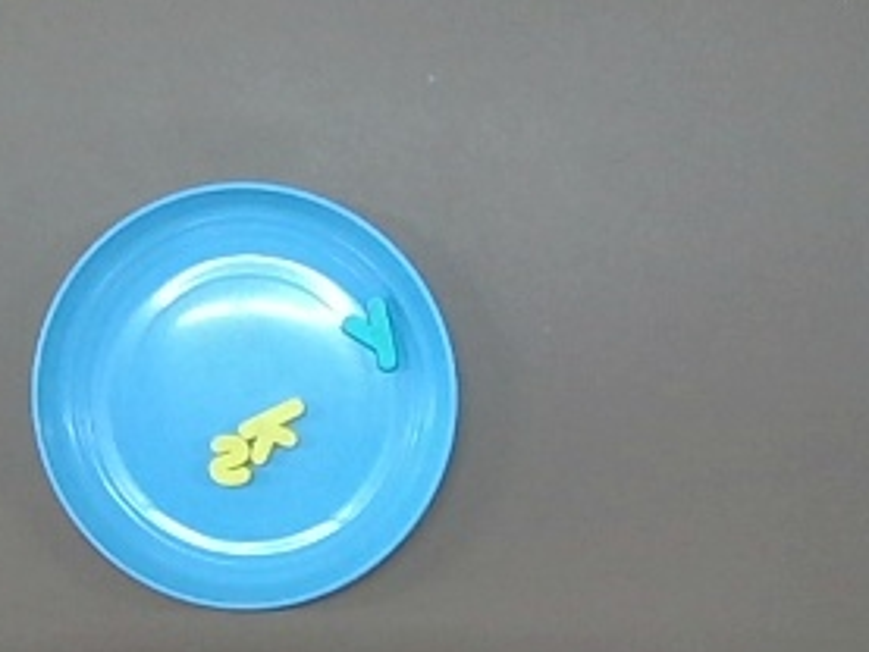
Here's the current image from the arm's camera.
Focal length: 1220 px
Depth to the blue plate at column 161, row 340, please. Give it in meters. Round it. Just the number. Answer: 0.58
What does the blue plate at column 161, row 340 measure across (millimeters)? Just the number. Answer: 200
